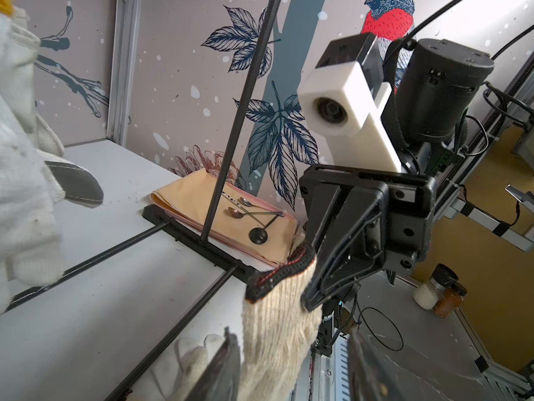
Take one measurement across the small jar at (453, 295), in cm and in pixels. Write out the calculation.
Physical size ≈ 11.1 cm
Endpoints: (440, 316), (461, 284)
Apparent size = √((461 - 440)² + (316 - 284)²) = 38 px
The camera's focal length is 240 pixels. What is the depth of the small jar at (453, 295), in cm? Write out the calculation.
Depth = focal length × physical size / apparent size = 240 × 11.1 / 38 = 70.1 cm
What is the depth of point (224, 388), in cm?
7.4
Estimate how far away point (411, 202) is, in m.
0.164
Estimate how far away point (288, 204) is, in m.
0.821
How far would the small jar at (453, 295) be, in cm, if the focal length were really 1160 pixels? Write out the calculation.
Depth = focal length × physical size / apparent size = 1160 × 11.1 / 38 = 338.8 cm
